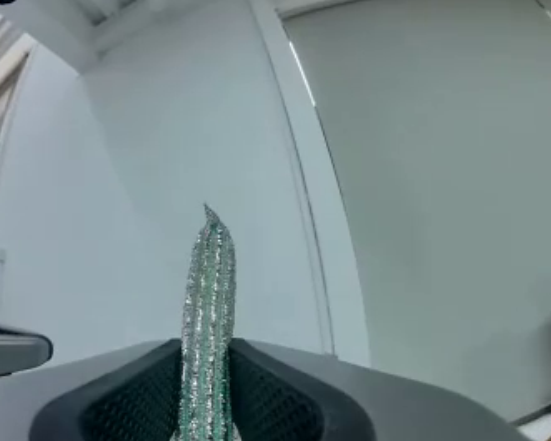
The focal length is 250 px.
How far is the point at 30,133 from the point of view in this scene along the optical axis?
1.197 metres

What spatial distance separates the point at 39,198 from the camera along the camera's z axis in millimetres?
1052

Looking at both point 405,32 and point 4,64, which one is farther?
point 4,64

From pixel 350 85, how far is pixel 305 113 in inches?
15.94

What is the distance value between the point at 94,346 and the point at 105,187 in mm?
721

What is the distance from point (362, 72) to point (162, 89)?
92.7 centimetres

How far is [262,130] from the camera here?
877 millimetres

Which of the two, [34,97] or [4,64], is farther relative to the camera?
[4,64]

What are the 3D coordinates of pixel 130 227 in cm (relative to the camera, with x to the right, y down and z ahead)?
(-57.7, 3.1, 90.3)

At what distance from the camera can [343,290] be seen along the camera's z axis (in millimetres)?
719

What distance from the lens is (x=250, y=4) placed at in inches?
39.28

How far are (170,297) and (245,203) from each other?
16.79 inches

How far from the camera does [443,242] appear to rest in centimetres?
91.4

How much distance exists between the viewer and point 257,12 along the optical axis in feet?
3.204

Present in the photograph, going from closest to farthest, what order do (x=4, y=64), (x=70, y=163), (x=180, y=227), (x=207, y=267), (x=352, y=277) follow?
(x=207, y=267)
(x=352, y=277)
(x=180, y=227)
(x=70, y=163)
(x=4, y=64)

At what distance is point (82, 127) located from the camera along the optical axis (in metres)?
1.071

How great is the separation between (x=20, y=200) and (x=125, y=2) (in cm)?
144.5

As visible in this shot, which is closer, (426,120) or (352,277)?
(352,277)

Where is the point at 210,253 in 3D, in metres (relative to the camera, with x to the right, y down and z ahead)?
(-0.028, 0.015, 0.109)

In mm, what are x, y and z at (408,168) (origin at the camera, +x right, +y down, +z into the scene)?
(532, -197, 973)

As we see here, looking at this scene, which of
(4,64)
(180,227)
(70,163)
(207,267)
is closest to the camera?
(207,267)

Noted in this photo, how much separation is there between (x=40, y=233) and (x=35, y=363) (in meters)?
1.377

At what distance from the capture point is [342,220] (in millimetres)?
755
